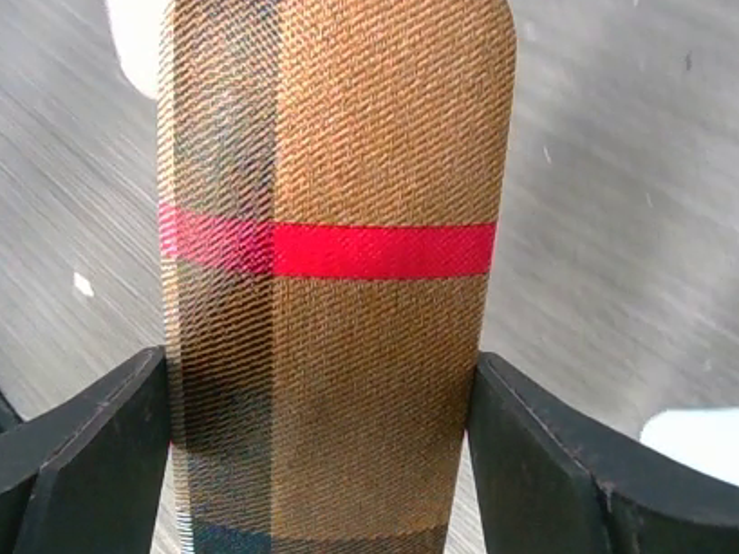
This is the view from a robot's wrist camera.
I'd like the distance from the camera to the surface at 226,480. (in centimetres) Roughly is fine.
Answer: Somewhere near 14 centimetres.
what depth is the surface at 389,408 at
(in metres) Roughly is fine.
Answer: About 0.13 metres from the camera.
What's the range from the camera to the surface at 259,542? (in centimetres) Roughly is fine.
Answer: Looks like 14 centimetres.
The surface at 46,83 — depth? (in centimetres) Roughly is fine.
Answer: It's about 45 centimetres away.
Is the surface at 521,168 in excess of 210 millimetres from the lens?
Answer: Yes.
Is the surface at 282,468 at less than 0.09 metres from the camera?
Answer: No.
